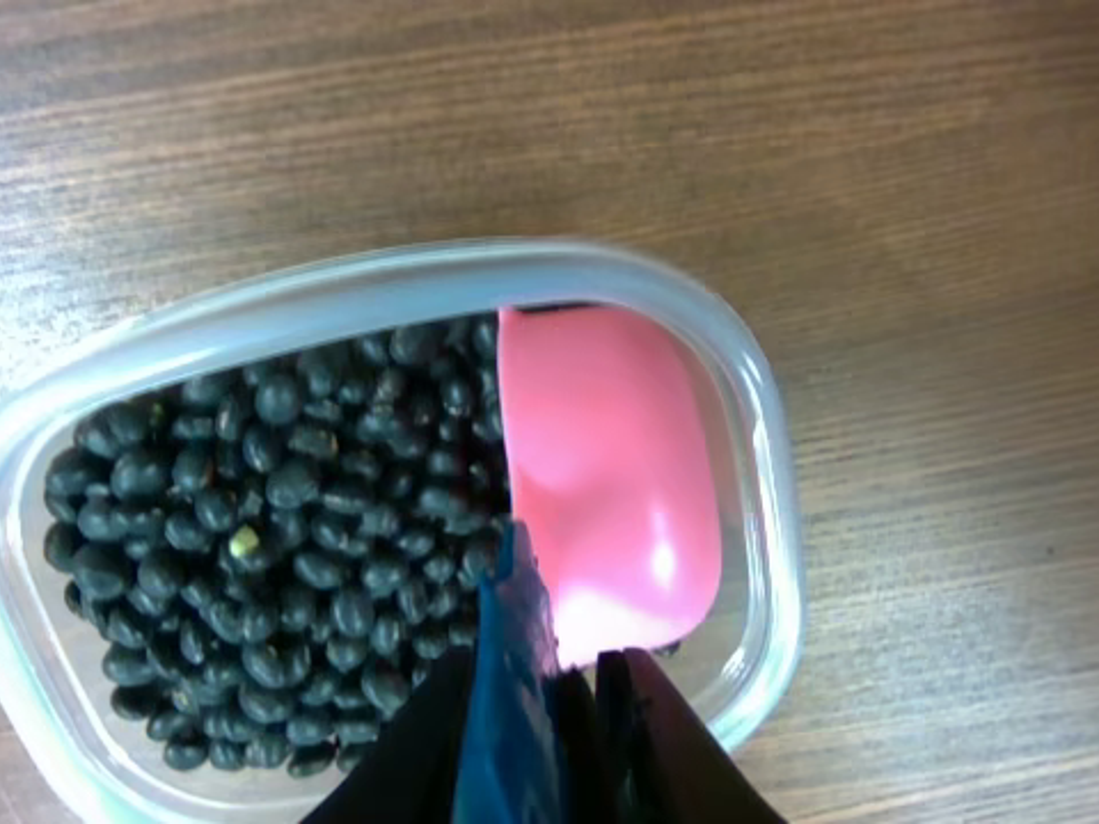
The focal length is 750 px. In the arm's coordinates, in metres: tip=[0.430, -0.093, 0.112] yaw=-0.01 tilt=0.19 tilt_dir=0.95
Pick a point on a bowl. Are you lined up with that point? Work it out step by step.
Bowl: pixel (312, 305)
Going straight down, the gripper lands at: (524, 526)
Error right in the picture: about -0.036 m
Error up in the picture: about 0.043 m
Picture right, in the arm's axes = (cos(yaw), sin(yaw)) = (cos(-0.01), sin(-0.01)) = (1.000, -0.010)
Picture up, in the arm's axes = (-sin(yaw), cos(yaw)) = (0.010, 1.000)
Move = error right * picture right + error up * picture up = -0.036 * (1.000, -0.010) + 0.043 * (0.010, 1.000) = (-0.036, 0.043) m
New position = tip + move = (0.430, -0.093) + (-0.036, 0.043) = (0.394, -0.050) m
Distance to move = sqrt((-0.036)^2 + 0.043^2) = 0.056 m
Lined up (within 0.02 m)? 0.056 >= 0.02, so no
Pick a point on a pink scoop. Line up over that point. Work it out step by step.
Pink scoop: pixel (601, 420)
Going straight down, the gripper lands at: (524, 526)
Error right in the picture: about 0.015 m
Error up in the picture: about 0.020 m
Picture right, in the arm's axes = (cos(yaw), sin(yaw)) = (cos(-0.01), sin(-0.01)) = (1.000, -0.010)
Picture up, in the arm's axes = (-sin(yaw), cos(yaw)) = (0.010, 1.000)
Move = error right * picture right + error up * picture up = 0.015 * (1.000, -0.010) + 0.020 * (0.010, 1.000) = (0.015, 0.020) m
New position = tip + move = (0.430, -0.093) + (0.015, 0.020) = (0.445, -0.073) m
Distance to move = sqrt(0.015^2 + 0.020^2) = 0.025 m
Lined up before the move (within 0.02 m)? 0.025 >= 0.02, so no
